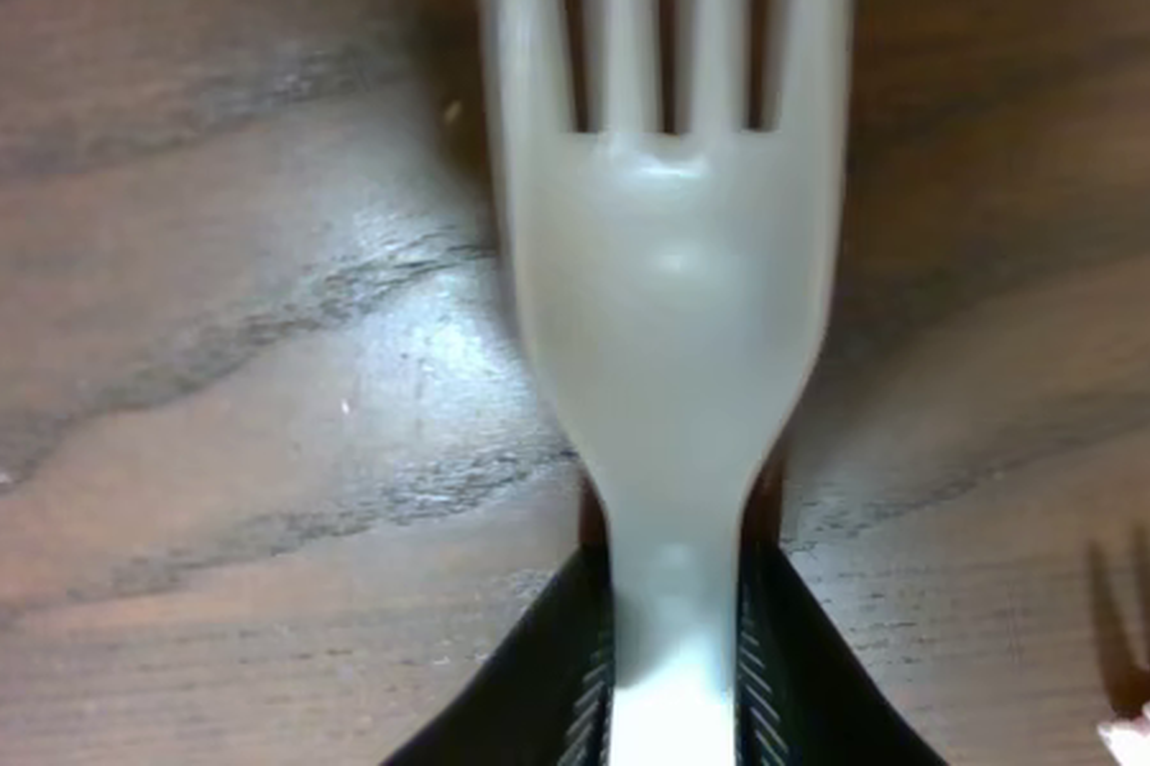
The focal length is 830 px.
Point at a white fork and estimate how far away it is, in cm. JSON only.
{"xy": [670, 231], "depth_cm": 6.7}
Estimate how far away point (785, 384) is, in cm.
7.5
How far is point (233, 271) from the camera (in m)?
0.07
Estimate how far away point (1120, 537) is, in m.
0.09
